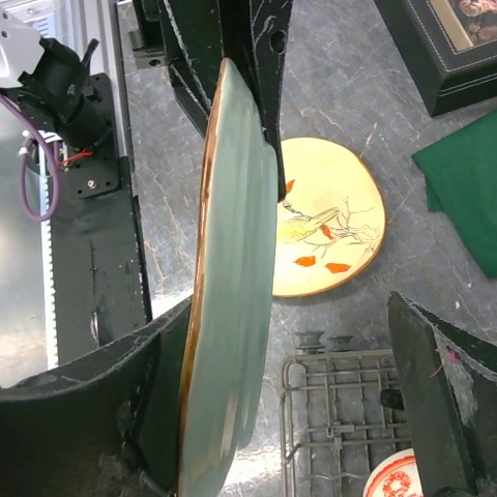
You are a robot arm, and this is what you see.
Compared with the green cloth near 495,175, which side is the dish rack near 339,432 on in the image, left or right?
Left
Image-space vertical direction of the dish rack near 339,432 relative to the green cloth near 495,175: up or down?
Down
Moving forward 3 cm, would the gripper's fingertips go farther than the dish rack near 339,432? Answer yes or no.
No
